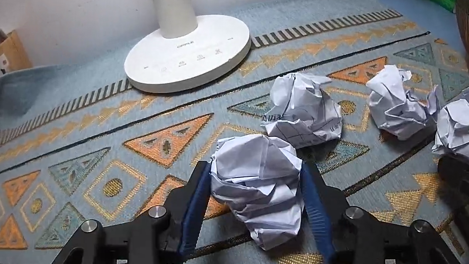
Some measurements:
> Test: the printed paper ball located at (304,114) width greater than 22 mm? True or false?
true
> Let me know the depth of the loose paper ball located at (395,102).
roughly 133 mm
